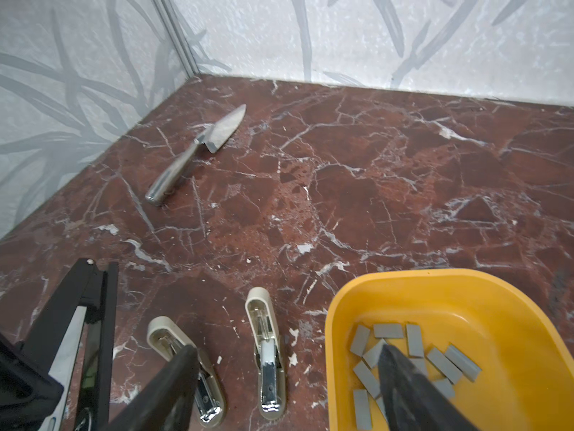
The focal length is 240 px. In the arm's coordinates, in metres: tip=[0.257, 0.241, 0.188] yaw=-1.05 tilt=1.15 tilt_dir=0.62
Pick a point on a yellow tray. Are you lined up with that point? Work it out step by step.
Yellow tray: pixel (530, 391)
Spot straight below the gripper: (322, 395)
Error right in the image ≈ 0.164 m
Error up in the image ≈ -0.003 m
Image right, in the arm's axes = (cos(yaw), sin(yaw)) = (cos(-1.05), sin(-1.05)) = (0.498, -0.867)
Image up, in the arm's axes = (-sin(yaw), cos(yaw)) = (0.867, 0.498)
Move = error right × image right + error up × image up = 0.164 × (0.498, -0.867) + (-0.003) × (0.867, 0.498) = (0.079, -0.144) m
Target = tip + move = (0.257, 0.241) + (0.079, -0.144) = (0.336, 0.097) m
Distance to move = √(0.079² + (-0.144)²) = 0.164 m
Lined up (within 0.02 m)? 0.164 ≥ 0.02, so no
